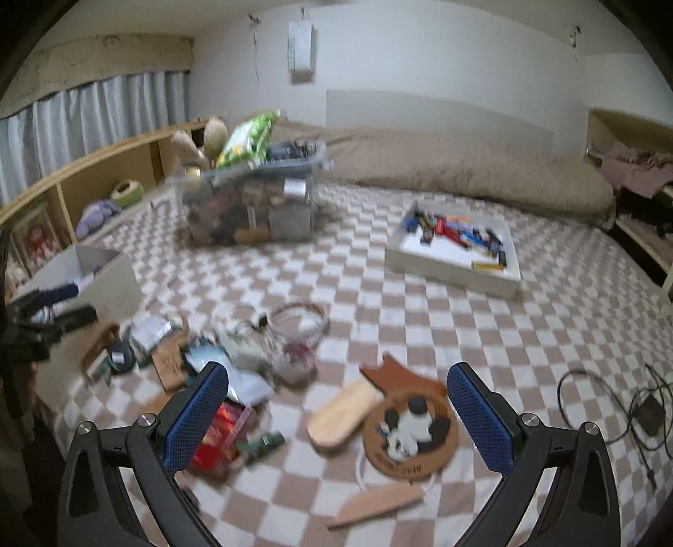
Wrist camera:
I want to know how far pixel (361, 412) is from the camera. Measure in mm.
240 mm

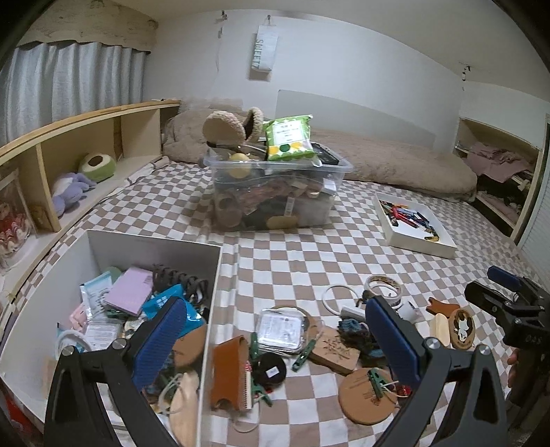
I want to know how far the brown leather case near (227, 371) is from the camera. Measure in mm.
214 mm

